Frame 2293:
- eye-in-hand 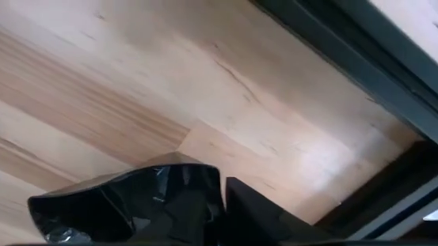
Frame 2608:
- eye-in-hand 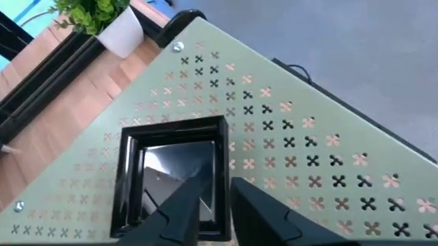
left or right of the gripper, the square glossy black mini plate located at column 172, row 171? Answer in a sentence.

From the hand's current position, the square glossy black mini plate located at column 172, row 171 is to the left.

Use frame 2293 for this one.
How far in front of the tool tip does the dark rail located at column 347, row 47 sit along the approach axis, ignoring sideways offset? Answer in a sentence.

For the fingertips to be even with the dark rail located at column 347, row 47, the arm must advance 1.2 centimetres.

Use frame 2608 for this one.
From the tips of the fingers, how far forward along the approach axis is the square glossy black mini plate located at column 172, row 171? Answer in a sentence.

Only counting the approach direction, the square glossy black mini plate located at column 172, row 171 is forward of the fingertip plane by 3.6 centimetres.

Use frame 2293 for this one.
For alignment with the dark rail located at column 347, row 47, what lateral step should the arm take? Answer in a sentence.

The left-right offset of the dark rail located at column 347, row 47 with respect to the end effector is 5.0 centimetres to the right.

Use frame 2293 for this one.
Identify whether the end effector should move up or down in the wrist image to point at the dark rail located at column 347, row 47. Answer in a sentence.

For the fingers to point right at the dark rail located at column 347, row 47, the wrist-cam view says move up.

